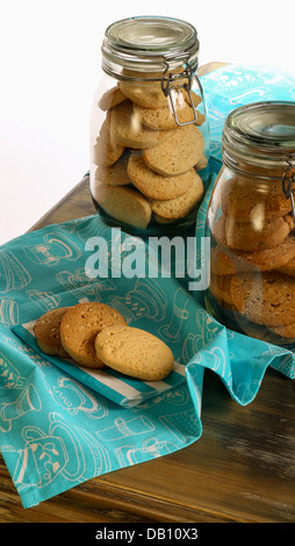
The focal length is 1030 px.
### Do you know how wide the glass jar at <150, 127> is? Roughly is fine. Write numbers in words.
eleven centimetres

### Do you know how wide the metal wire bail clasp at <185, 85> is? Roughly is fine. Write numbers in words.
three centimetres

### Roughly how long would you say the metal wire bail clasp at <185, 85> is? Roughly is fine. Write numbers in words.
seven centimetres

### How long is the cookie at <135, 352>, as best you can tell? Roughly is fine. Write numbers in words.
seven centimetres

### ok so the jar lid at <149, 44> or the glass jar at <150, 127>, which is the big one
the glass jar

